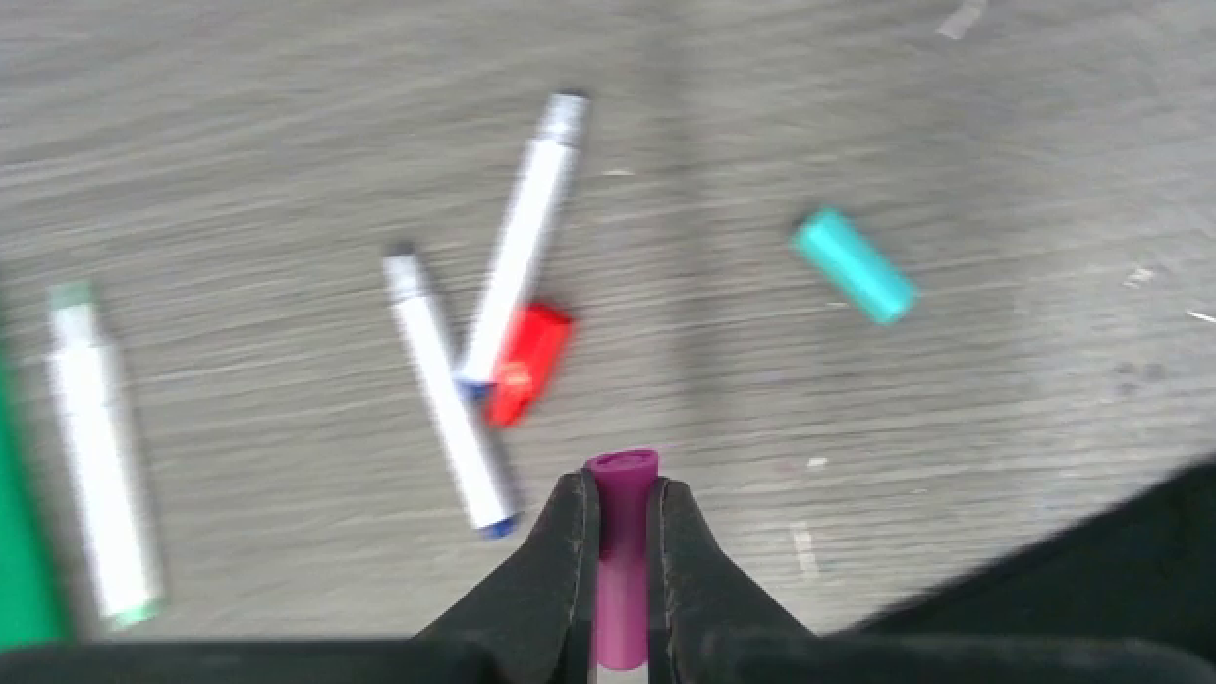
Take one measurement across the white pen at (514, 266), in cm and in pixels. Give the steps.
Real size: about 8.3 cm
Opposite edges: (472, 393), (572, 93)
Size in the image = sqrt((572 - 472)^2 + (393 - 93)^2) = 316 px
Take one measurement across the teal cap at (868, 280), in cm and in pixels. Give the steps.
Real size: about 3.2 cm
Opposite edges: (806, 219), (903, 313)
Size in the image = sqrt((903 - 806)^2 + (313 - 219)^2) = 135 px
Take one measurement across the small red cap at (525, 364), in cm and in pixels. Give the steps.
Real size: about 3.6 cm
Opposite edges: (497, 427), (552, 307)
Size in the image = sqrt((552 - 497)^2 + (427 - 307)^2) = 132 px
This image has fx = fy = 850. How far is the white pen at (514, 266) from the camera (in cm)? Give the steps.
Distance = focal length * real size / size in the image = 850 * 8.3 / 316 = 22.3 cm
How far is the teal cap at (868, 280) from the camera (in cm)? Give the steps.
Distance = focal length * real size / size in the image = 850 * 3.2 / 135 = 20.1 cm
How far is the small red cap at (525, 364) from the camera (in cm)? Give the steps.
Distance = focal length * real size / size in the image = 850 * 3.6 / 132 = 23.2 cm
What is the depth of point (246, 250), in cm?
25.0
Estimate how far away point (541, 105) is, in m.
0.221
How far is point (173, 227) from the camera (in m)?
0.255
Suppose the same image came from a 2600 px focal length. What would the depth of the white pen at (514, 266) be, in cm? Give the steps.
Distance = focal length * real size / size in the image = 2600 * 8.3 / 316 = 68.3 cm
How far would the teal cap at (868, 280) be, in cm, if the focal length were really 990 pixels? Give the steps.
Distance = focal length * real size / size in the image = 990 * 3.2 / 135 = 23.5 cm
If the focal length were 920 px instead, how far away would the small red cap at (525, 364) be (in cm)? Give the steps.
Distance = focal length * real size / size in the image = 920 * 3.6 / 132 = 25.1 cm
